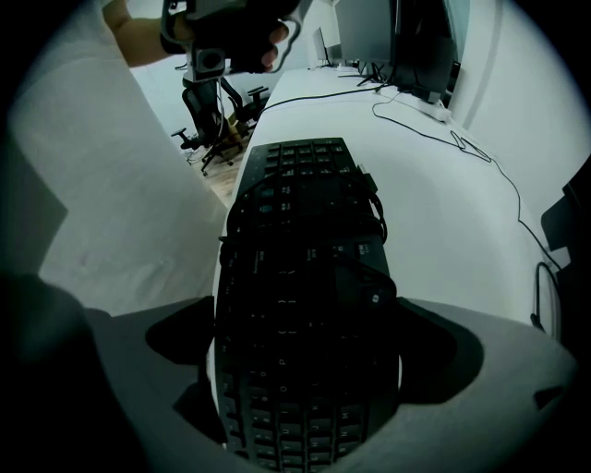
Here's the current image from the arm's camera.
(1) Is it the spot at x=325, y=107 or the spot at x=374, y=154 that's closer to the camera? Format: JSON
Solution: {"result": "spot at x=374, y=154"}
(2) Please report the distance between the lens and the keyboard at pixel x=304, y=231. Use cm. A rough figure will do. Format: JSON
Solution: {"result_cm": 11}
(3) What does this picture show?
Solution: A wide-angle wrist or gripper camera looks along a white desk with black keyboards, cables and monitors, while someone stands alongside holding a device.
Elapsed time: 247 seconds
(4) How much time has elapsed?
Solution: 247 seconds
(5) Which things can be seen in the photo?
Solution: Black keyboards, cables, monitors, a white desk, office chairs, a person's arm and a held device are in view.
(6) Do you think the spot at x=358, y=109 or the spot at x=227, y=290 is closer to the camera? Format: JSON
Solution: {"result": "spot at x=227, y=290"}
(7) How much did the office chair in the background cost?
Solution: The photo can't show what the chair cost.
